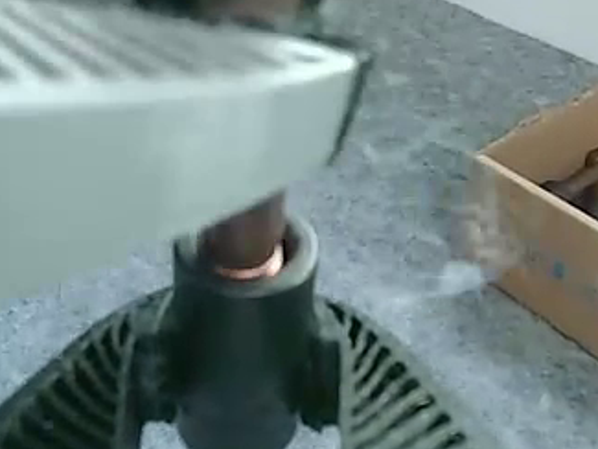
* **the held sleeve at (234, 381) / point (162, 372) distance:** 1.0 centimeters
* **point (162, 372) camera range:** 11.1 centimeters
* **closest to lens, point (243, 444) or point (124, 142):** point (124, 142)
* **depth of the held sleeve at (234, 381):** 11.0 centimeters
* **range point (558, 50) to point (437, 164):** 16.3 centimeters
